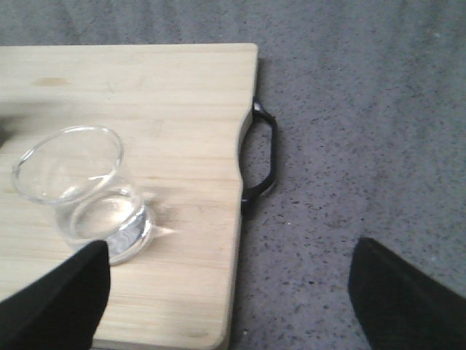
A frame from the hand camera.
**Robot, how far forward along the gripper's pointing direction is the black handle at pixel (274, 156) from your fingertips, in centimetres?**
Something like 13.9 cm.

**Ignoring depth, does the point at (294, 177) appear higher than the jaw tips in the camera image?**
Yes.

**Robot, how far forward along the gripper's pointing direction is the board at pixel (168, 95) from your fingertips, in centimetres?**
Something like 20.3 cm.

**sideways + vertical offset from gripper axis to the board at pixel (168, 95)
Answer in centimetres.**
It's 5.4 cm left and 2.2 cm up.

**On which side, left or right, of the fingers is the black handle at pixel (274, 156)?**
It's right for the black handle at pixel (274, 156).

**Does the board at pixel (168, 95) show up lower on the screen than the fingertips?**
No.

